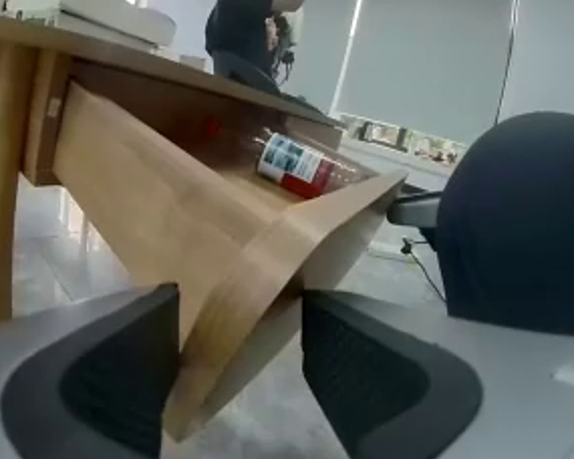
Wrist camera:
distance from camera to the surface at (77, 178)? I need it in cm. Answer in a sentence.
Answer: The depth of the surface at (77, 178) is 19.9 centimeters.
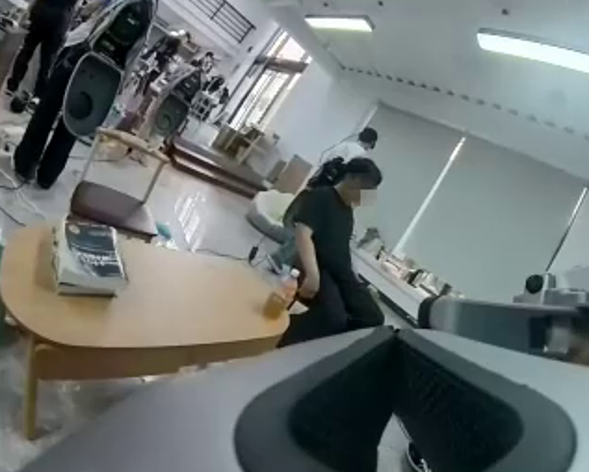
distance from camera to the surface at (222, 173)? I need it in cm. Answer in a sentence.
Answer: The depth of the surface at (222, 173) is 459.0 centimeters.
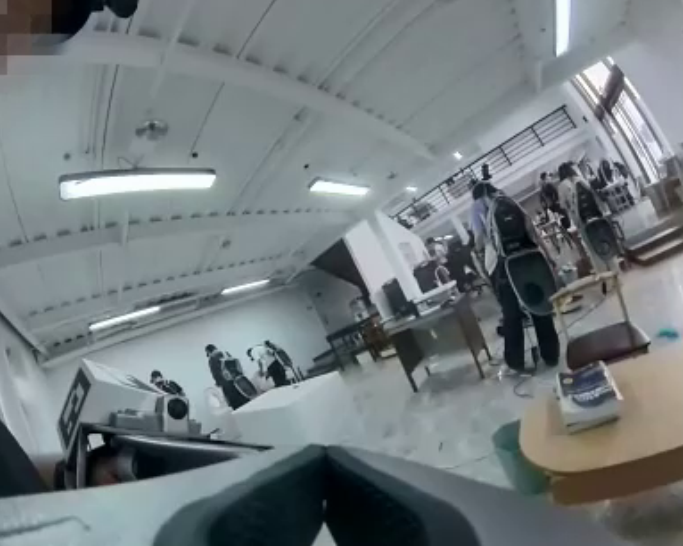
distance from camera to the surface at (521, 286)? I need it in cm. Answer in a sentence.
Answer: The depth of the surface at (521, 286) is 182.2 centimeters.
